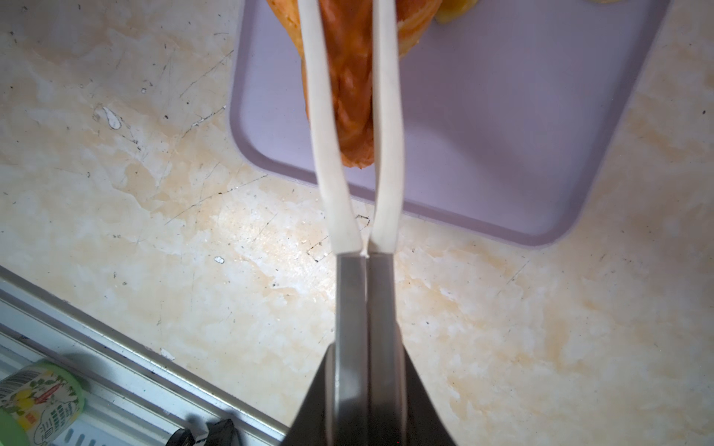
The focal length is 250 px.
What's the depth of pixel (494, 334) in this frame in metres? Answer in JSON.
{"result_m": 0.221}
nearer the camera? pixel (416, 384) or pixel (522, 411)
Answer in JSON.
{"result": "pixel (416, 384)"}
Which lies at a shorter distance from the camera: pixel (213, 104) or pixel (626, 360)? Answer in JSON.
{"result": "pixel (213, 104)"}
